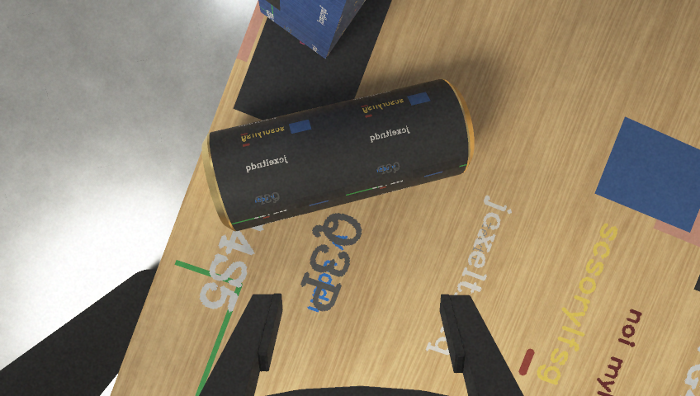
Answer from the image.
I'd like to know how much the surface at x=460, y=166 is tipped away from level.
53 deg.
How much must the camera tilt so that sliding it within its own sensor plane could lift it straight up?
82 deg.
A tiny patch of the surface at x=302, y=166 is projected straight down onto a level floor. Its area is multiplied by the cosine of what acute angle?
3 deg.
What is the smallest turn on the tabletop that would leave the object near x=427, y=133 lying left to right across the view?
14 deg.
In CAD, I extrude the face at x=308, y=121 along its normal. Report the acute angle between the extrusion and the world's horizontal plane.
43 deg.
